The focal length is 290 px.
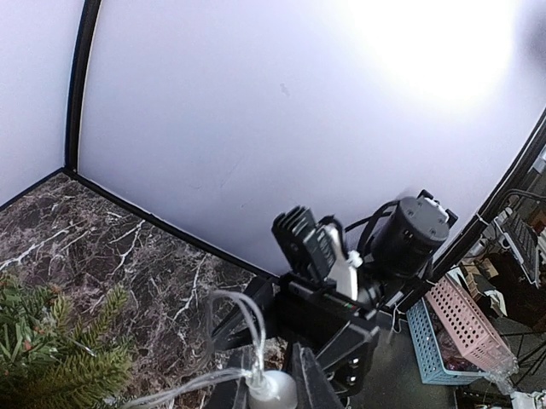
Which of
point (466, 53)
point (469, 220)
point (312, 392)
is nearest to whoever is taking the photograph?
point (312, 392)

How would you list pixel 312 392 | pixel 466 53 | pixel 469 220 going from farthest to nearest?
pixel 469 220 → pixel 466 53 → pixel 312 392

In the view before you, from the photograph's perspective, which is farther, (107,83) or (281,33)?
(107,83)

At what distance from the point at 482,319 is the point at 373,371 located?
0.288 metres

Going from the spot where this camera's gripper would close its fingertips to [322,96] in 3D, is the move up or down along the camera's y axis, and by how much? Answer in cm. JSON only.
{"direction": "up", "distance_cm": 25.8}

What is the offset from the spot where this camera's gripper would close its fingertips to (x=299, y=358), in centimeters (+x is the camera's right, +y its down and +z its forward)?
(0.8, -0.6, -1.0)

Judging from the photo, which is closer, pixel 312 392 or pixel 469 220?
pixel 312 392

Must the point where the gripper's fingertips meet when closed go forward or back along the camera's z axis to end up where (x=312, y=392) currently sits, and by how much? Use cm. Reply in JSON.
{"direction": "back", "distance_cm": 2.7}

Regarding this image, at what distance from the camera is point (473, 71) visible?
0.412 meters

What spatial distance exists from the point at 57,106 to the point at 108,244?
0.387 m

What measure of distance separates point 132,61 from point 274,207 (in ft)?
1.539

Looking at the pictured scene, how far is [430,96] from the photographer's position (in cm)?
46.1

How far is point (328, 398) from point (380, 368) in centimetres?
63.9

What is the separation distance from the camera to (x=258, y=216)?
0.682 metres

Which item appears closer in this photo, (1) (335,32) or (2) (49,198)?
(1) (335,32)

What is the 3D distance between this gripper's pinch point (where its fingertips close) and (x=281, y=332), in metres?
0.179

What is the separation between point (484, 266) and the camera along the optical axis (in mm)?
2720

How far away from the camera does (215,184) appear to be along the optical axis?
2.183 ft

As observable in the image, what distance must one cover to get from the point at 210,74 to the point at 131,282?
0.441 meters

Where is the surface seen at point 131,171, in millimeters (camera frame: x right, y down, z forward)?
(-349, -88, 707)

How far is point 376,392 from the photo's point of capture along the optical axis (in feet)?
1.650

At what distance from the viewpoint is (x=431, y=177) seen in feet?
1.760

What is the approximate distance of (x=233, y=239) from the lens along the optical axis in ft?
2.410

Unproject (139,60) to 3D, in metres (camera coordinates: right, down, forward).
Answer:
(-0.280, -0.322, 0.553)

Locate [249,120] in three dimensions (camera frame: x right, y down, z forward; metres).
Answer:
(-0.033, -0.171, 0.572)

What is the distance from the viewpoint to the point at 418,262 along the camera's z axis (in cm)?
23.0

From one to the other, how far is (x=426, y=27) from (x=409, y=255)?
0.431 meters
